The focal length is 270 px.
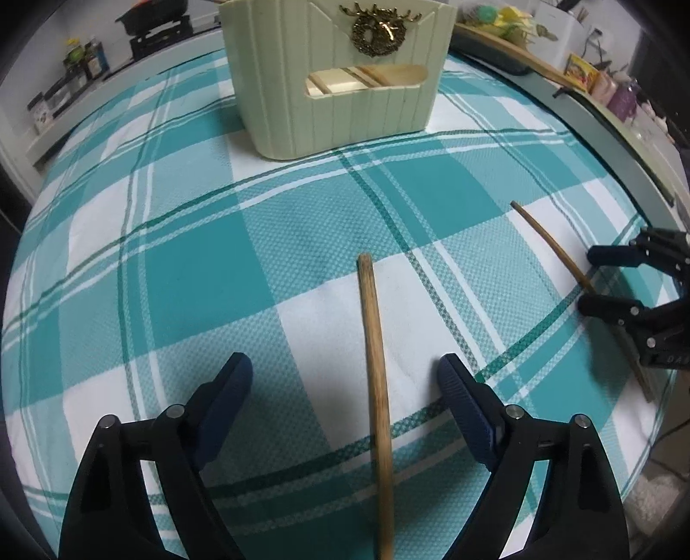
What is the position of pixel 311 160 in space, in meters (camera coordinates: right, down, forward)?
(-0.023, -0.089, 0.175)

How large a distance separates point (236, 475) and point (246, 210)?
0.484 feet

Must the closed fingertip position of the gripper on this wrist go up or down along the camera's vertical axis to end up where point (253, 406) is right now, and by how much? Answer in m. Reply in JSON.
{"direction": "down", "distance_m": 0.020}

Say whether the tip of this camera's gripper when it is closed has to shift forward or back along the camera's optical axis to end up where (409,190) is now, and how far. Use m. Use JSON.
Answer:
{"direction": "forward", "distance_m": 0.035}

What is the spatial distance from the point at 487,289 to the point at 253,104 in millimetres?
184

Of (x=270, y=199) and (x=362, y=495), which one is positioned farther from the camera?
(x=270, y=199)

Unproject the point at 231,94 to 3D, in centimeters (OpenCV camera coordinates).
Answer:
(-13.2, -22.8, 23.6)

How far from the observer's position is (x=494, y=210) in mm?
163

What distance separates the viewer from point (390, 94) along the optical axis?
154 mm

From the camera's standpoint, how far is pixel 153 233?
0.146 meters

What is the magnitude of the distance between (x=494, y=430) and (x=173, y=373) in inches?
5.49

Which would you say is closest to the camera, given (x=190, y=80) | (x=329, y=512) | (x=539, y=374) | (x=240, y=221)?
(x=329, y=512)

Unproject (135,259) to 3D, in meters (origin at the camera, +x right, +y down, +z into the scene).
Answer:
(-0.138, -0.017, 0.137)

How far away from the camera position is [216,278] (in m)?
0.134

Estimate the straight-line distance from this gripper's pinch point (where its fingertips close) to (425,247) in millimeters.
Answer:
75

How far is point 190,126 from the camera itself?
0.204m

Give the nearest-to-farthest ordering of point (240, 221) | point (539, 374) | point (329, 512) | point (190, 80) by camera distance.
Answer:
point (329, 512), point (539, 374), point (240, 221), point (190, 80)

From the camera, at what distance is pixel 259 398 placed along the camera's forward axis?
0.108 m

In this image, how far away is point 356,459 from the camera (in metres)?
0.098

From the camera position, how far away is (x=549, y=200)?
17.7cm

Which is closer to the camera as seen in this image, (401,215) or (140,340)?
(140,340)

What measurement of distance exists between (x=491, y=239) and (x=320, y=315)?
118mm

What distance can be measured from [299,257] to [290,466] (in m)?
0.104

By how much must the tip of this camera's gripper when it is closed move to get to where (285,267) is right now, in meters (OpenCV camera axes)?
(-0.030, -0.044, 0.007)

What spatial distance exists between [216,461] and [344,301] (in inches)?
3.99

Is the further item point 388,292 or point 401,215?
point 401,215

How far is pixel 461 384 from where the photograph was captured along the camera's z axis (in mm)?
88
